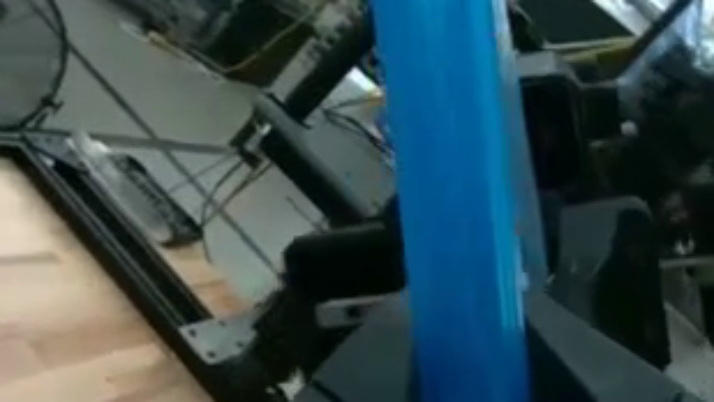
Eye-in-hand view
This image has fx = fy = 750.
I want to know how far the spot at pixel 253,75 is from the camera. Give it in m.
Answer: 4.363 metres.
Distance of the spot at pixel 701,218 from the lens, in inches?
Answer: 9.8 inches.
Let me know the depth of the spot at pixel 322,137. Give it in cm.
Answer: 119.7 centimetres.
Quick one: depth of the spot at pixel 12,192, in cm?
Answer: 80.0 centimetres.
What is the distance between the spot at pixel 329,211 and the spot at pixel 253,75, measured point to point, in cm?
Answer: 339.4 centimetres.
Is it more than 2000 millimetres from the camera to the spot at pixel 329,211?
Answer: No.
